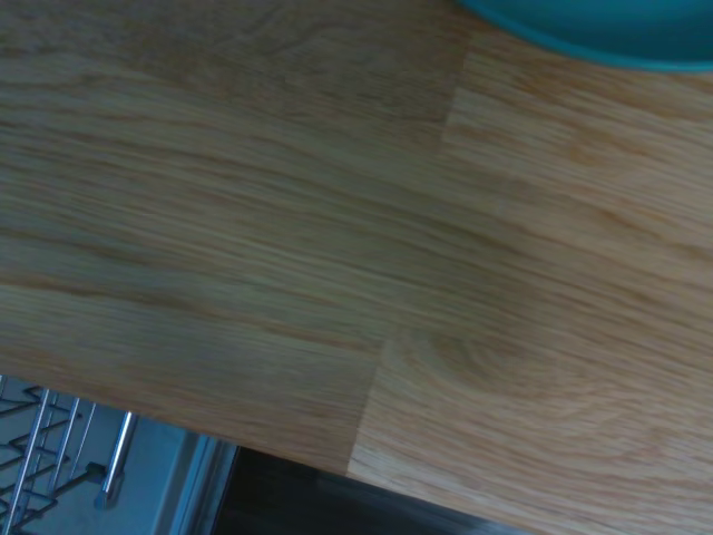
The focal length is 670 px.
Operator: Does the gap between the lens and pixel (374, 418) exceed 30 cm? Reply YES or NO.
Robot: NO.
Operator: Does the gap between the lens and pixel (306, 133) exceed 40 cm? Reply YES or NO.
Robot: NO.
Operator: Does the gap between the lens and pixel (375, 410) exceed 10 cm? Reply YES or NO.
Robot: YES.
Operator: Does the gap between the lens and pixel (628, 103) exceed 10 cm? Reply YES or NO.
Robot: YES.
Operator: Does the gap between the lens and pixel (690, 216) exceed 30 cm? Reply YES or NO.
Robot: NO.
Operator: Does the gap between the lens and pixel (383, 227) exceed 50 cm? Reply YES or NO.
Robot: NO.
